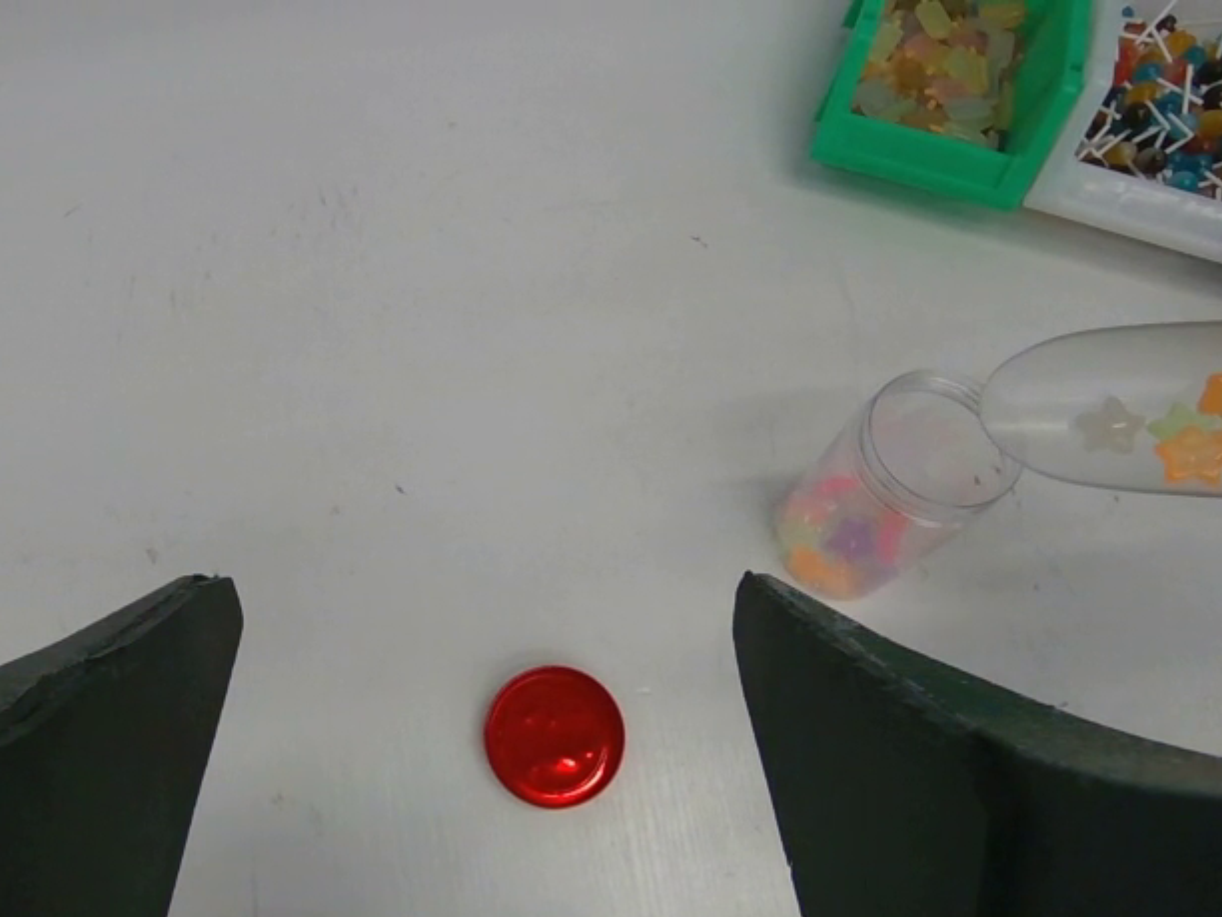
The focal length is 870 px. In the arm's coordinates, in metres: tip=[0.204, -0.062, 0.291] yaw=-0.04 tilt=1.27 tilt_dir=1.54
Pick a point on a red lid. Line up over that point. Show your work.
Red lid: pixel (556, 724)
Going straight down, the gripper lands at: (498, 752)
Gap right in the image ≈ 0.027 m
Gap up in the image ≈ 0.012 m
Image right, in the arm's axes = (cos(yaw), sin(yaw)) = (cos(-0.04), sin(-0.04)) = (0.999, -0.040)
Image up, in the arm's axes = (-sin(yaw), cos(yaw)) = (0.040, 0.999)
Move = gap right · image right + gap up · image up = 0.027 · (0.999, -0.040) + 0.012 · (0.040, 0.999) = (0.027, 0.011) m
Target = tip + move = (0.204, -0.062) + (0.027, 0.011) = (0.231, -0.051) m
Distance to move = √(0.027² + 0.011²) = 0.029 m
Lined up before moving (within 0.02 m)? 0.029 ≥ 0.02, so no
